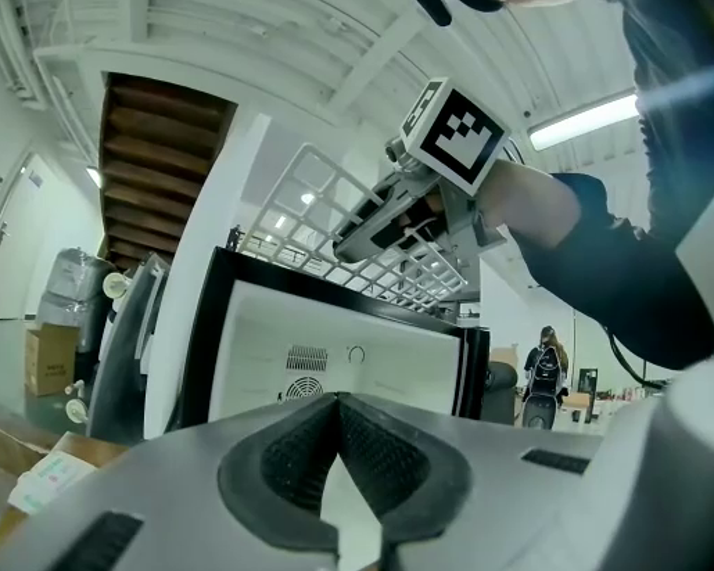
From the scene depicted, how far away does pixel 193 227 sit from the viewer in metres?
1.003

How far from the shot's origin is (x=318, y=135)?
1.547 m

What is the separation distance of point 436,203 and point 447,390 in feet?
1.183

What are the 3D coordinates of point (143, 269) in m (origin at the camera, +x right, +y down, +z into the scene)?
(-1.025, -0.088, 0.715)

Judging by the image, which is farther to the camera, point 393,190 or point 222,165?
point 222,165

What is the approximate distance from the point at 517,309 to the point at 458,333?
247.15 inches

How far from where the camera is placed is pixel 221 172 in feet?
3.693

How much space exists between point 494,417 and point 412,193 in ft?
5.090

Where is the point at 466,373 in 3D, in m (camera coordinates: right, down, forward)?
(0.219, 0.171, 0.376)

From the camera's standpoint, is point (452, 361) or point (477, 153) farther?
point (452, 361)

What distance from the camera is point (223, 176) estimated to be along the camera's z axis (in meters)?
1.139

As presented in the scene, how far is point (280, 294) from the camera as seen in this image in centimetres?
17.8

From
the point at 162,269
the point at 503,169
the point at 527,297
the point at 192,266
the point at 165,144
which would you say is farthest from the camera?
the point at 527,297

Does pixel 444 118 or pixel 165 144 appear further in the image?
pixel 165 144

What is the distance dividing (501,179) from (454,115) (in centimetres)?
6.9

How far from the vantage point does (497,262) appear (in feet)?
11.334

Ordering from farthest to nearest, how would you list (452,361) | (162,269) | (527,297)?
(527,297)
(162,269)
(452,361)

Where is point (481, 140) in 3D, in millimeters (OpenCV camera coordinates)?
(98, -111, 134)

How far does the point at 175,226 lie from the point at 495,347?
23.859ft

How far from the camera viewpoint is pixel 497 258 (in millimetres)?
3425

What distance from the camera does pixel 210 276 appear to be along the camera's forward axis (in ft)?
0.465

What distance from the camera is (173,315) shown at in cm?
90.6

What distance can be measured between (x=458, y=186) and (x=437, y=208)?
0.029 meters
